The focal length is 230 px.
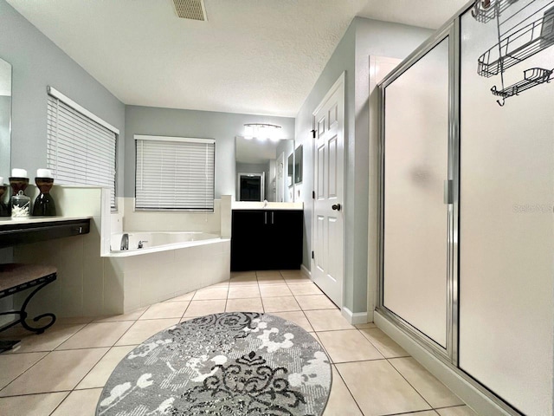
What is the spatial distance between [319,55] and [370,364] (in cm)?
250

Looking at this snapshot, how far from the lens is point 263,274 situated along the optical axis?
3006mm

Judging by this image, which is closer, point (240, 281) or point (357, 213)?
point (357, 213)

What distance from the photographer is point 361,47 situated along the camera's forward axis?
5.70 ft

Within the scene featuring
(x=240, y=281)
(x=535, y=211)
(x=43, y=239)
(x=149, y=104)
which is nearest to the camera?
(x=535, y=211)

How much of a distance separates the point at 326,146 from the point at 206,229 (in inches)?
87.0

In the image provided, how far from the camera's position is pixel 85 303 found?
5.99 feet

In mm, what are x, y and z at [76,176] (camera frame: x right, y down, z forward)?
(-2191, -345, 2508)

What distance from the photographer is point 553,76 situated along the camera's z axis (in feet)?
2.57

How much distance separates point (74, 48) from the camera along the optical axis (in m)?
2.12

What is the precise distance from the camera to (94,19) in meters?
1.79

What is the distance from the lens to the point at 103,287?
6.07 ft

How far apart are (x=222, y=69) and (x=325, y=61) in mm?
1065

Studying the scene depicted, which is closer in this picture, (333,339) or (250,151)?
(333,339)

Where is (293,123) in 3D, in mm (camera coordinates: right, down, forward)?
(274, -1368, 3717)

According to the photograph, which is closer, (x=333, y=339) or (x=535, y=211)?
(x=535, y=211)

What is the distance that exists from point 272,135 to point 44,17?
255 centimetres

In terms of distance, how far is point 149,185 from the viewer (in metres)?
3.44

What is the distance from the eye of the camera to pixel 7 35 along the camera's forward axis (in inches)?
65.2

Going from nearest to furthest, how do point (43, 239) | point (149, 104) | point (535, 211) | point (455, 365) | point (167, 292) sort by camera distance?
point (535, 211) → point (455, 365) → point (43, 239) → point (167, 292) → point (149, 104)

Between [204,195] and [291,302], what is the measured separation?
219 centimetres

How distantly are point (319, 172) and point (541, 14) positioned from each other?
1764 millimetres

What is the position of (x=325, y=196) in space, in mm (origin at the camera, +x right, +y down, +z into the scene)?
(491, -119, 2344)
